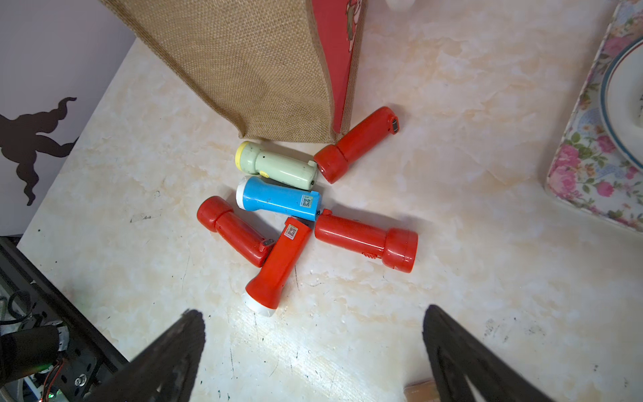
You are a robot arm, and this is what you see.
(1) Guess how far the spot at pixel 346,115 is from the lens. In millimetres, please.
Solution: Roughly 348 millimetres from the viewpoint.
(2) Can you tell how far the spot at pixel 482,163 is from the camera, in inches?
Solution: I'd estimate 11.4 inches.
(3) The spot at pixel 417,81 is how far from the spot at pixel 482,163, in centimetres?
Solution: 14.3 centimetres or so.
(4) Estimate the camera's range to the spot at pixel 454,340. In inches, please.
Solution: The camera is 3.1 inches from the spot at pixel 454,340.
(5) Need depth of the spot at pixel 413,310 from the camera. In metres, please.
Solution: It's roughly 0.270 metres from the lens.
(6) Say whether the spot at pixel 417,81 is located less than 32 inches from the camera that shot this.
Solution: Yes.
